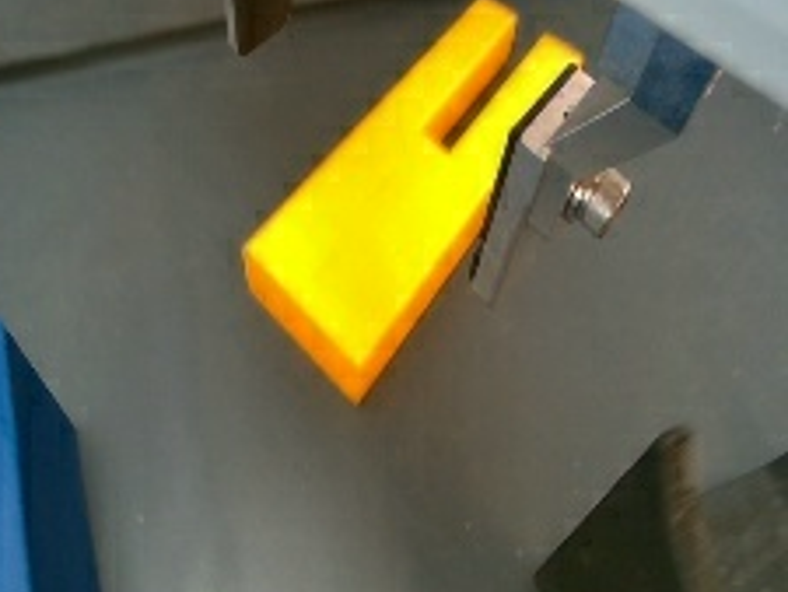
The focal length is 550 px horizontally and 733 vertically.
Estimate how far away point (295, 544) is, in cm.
16.0
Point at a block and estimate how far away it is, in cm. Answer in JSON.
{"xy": [355, 257], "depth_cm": 18.4}
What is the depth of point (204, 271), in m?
0.20
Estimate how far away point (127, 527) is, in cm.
16.2
